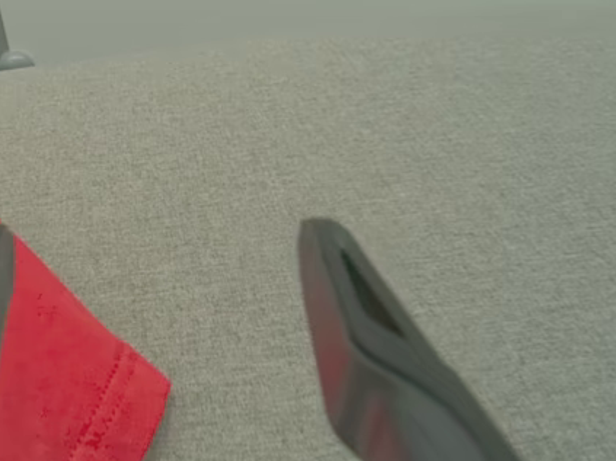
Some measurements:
Looking at the spot at pixel (114,69) and the spot at pixel (201,32), what sits nearer the lens is the spot at pixel (114,69).
Seen from the camera, the spot at pixel (459,89) lies at a depth of 38.6 centimeters.
Judging by eye, the spot at pixel (318,441) is 21.6 centimeters from the camera.
From the viewpoint of this photo, the spot at pixel (176,288) is 25.7 centimeters away.
The z-distance from the camera to the spot at pixel (5,54) is 70.6 centimeters.
The spot at pixel (439,288) is at a depth of 26.8 centimeters.
